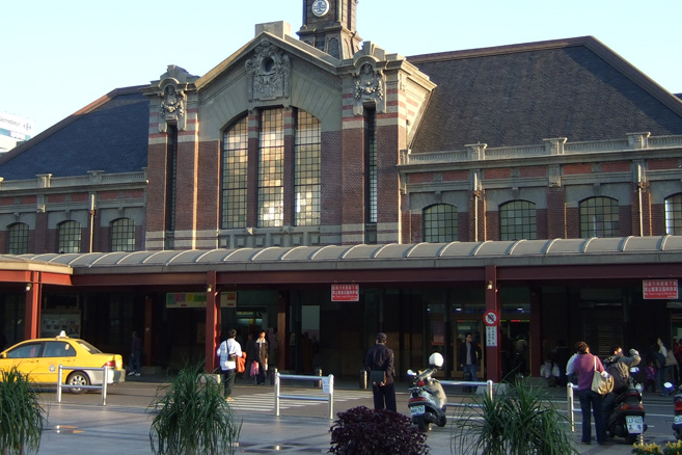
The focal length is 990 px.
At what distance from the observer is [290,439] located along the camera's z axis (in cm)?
1868

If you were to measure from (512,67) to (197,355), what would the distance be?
19.5 meters

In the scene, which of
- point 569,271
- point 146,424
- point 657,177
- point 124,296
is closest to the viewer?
point 146,424

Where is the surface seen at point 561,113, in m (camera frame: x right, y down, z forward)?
(9.26, -4.80, 42.08)

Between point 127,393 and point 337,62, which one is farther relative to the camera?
point 337,62

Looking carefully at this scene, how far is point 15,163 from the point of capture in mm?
53397

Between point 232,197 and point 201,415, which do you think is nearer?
point 201,415

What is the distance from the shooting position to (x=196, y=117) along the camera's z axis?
4508cm

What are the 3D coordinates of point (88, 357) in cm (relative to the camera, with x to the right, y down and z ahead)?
(-765, 396, 2964)

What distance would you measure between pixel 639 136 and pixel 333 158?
12.5 metres

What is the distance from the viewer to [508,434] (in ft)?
36.7

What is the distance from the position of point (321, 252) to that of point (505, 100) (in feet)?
48.0

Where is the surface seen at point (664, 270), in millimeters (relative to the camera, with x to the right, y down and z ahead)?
(9148, 1209, 28560)

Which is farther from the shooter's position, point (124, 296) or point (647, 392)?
point (124, 296)

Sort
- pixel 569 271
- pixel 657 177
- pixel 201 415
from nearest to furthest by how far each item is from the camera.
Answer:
pixel 201 415 → pixel 569 271 → pixel 657 177

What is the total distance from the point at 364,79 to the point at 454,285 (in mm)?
10134

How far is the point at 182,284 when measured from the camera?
35292mm

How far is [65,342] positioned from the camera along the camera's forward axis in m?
29.6

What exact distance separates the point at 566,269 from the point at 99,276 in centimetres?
1721

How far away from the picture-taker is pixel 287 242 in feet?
140

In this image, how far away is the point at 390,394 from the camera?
63.9ft

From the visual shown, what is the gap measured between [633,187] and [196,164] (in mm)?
18984

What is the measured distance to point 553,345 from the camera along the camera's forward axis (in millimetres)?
36836
